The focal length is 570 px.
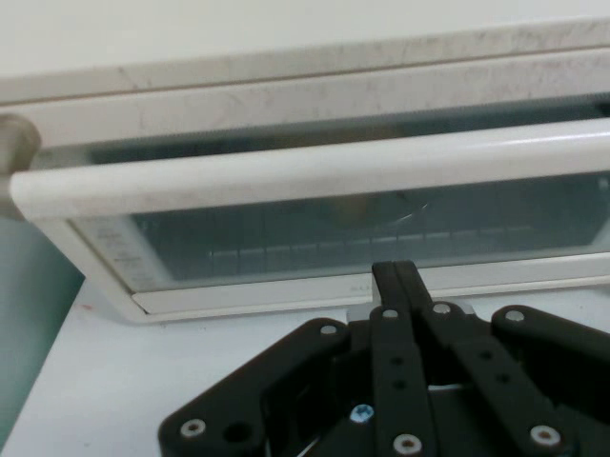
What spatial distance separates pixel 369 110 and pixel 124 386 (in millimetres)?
348

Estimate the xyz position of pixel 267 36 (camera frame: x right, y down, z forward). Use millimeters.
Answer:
(-17, -85, 257)

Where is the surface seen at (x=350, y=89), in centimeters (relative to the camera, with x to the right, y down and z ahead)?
(2.1, -6.4, 26.9)

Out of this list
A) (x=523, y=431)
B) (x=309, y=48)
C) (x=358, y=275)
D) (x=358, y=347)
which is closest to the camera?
(x=523, y=431)

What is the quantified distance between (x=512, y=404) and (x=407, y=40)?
187mm

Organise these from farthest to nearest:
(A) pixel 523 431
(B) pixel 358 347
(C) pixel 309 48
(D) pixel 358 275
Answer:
1. (D) pixel 358 275
2. (C) pixel 309 48
3. (B) pixel 358 347
4. (A) pixel 523 431

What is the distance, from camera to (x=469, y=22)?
0.250 metres

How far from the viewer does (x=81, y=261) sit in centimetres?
40.3

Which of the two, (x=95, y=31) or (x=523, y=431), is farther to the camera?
(x=95, y=31)

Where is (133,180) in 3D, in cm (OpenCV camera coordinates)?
(-7.9, -2.2, 26.7)

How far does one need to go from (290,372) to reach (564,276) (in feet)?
1.362

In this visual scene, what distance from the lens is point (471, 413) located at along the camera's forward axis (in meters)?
0.110

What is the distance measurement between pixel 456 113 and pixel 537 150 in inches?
2.02

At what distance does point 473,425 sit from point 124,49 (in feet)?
0.734

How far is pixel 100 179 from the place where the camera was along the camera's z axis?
0.267 meters

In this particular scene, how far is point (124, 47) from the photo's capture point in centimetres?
26.3

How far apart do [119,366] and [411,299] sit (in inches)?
16.31

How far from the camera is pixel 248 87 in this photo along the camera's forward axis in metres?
0.266

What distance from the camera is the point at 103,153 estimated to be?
12.20 inches

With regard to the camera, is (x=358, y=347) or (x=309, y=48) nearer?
(x=358, y=347)

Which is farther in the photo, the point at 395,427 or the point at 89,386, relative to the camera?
the point at 89,386

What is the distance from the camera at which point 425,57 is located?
257 mm

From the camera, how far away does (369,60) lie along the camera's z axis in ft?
0.844
